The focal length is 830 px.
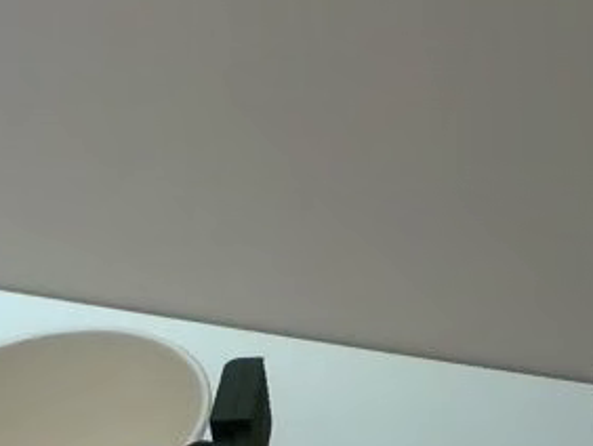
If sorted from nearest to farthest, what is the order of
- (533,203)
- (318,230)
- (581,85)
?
1. (581,85)
2. (533,203)
3. (318,230)

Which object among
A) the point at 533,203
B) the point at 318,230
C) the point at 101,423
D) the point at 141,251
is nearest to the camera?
the point at 101,423

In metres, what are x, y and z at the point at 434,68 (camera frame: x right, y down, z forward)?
(0.062, -0.070, 0.367)

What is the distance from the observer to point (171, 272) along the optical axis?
0.480 m

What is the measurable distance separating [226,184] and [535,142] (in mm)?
163

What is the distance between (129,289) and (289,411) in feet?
0.440

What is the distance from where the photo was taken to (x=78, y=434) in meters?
0.284

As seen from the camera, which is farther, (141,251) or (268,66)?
(141,251)

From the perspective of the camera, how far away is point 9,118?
474mm

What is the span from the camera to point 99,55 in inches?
17.04

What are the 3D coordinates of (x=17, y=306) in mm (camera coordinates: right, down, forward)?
(-157, 46, 510)

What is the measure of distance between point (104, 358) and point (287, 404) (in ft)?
0.517

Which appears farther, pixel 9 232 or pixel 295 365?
pixel 9 232

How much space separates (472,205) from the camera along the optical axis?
1.287 ft

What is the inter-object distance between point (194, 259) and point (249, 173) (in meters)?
0.067

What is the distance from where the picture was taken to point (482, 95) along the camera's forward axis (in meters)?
0.364

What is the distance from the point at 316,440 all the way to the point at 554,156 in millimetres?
169

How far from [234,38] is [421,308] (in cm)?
16.5

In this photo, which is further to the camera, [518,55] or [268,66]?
[268,66]

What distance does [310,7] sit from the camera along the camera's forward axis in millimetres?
377

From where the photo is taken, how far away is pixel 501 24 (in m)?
0.346

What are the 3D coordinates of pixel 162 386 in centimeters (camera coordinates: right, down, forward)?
(-4.0, 4.9, 26.9)

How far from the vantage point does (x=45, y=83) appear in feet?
1.490
